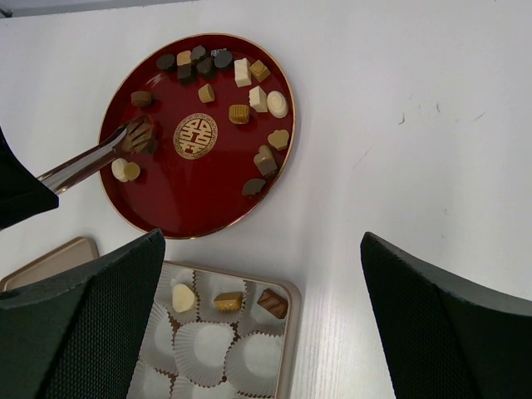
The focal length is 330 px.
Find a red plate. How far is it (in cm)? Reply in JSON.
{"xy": [191, 199], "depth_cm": 44.5}
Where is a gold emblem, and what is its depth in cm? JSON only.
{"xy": [196, 132], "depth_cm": 46.8}
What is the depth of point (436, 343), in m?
0.084
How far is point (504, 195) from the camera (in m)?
0.347
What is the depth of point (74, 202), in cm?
50.8
